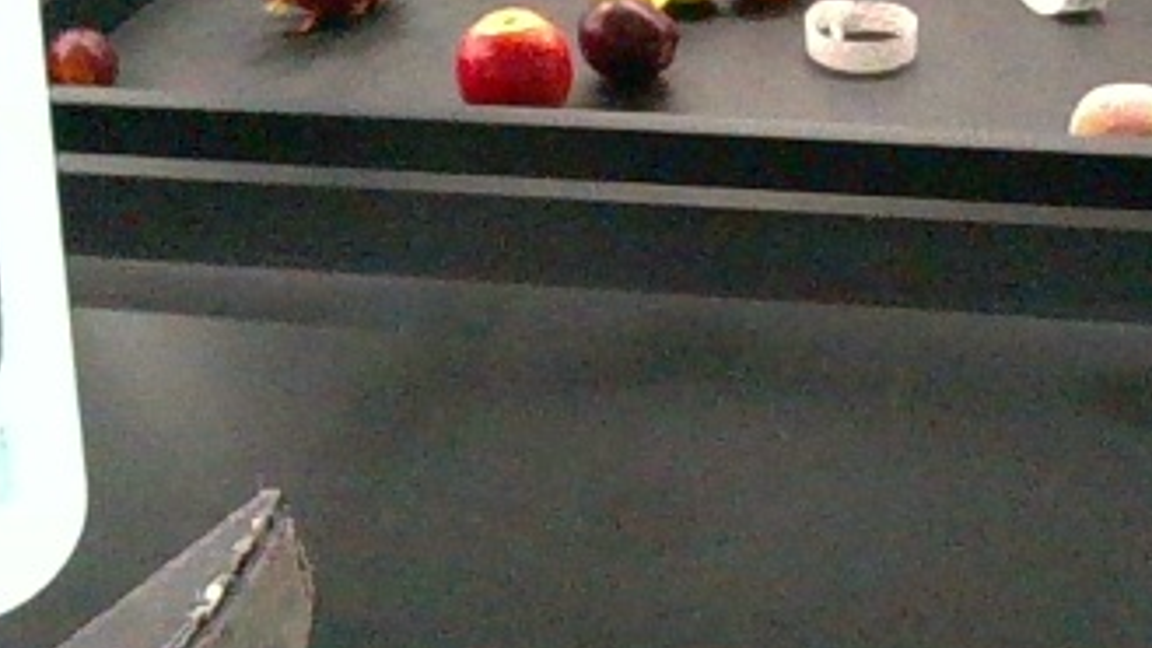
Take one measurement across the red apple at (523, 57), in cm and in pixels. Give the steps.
Real span: about 9.1 cm
Endpoints: (456, 57), (572, 57)
Span in pixels = 572 - 456 = 116 px
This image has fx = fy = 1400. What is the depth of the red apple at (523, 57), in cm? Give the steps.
Distance = focal length * real span / span in pixels = 1400 * 9.1 / 116 = 109.8 cm
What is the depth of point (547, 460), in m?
0.759
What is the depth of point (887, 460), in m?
0.753
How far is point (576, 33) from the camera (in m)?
1.246
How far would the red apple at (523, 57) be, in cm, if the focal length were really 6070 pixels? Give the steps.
Distance = focal length * real span / span in pixels = 6070 * 9.1 / 116 = 476.2 cm
